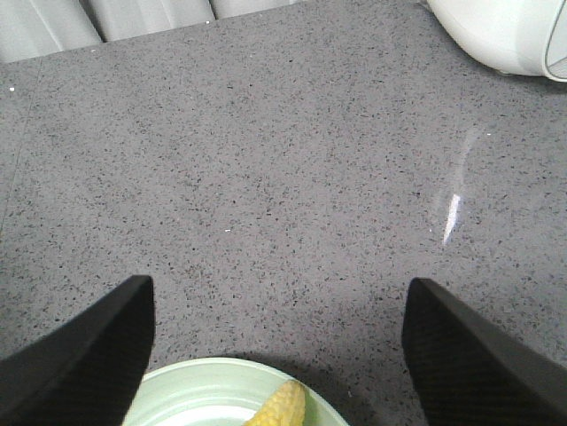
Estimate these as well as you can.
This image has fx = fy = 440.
Going by the picture from the wrist, should the gripper shift up or shift down to point at the green plate?
In image space, the end effector points at the green plate after moving down.
The green plate: how far in front of the fingers, along the direction the hand points? Answer in inches.
Along the gripper's pointing direction, the green plate lies ahead of the fingertips by 3.7 in.
So is the green plate left of the fingers, or right of them?
In the photo, the green plate is found to the left of the gripper.
